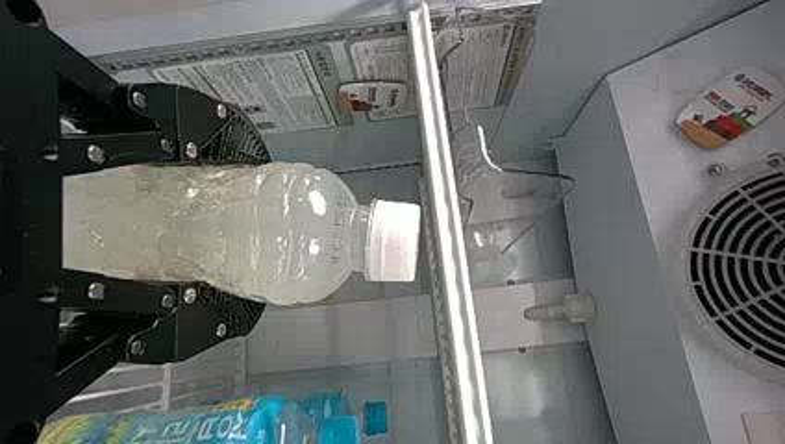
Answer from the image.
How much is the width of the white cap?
roughly 0.018 metres
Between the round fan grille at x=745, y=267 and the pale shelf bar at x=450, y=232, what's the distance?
roughly 0.255 metres
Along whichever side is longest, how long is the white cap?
roughly 0.028 metres
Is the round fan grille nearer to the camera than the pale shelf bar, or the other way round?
the pale shelf bar
